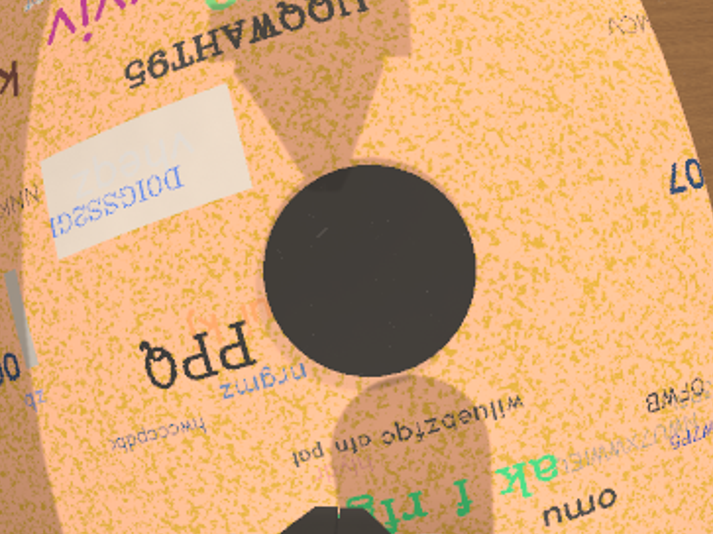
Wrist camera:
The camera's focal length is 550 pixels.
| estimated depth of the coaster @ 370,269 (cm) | 24.1 |
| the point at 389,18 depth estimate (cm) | 24.9 |
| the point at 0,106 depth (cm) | 26.0 |
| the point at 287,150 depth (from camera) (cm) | 24.9 |
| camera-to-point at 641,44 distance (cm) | 24.2 |
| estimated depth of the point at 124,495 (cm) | 24.8 |
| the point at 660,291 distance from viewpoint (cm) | 23.7 |
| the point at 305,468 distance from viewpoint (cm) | 24.3 |
